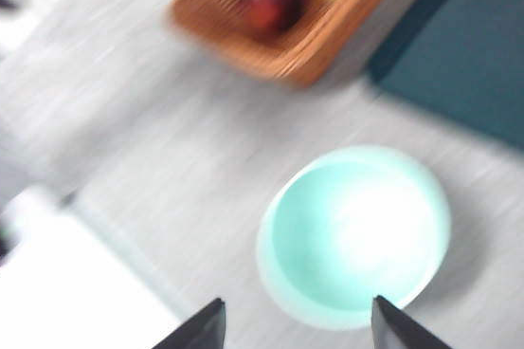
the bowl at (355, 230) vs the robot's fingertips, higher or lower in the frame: Higher
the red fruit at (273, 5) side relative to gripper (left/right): Left
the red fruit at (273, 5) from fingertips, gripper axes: Left by 22 mm, up by 105 mm, forward by 347 mm
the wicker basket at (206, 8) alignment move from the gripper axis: Left by 97 mm, up by 106 mm
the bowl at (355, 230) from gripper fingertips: 218 mm
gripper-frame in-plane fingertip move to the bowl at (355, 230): Right by 46 mm, down by 66 mm
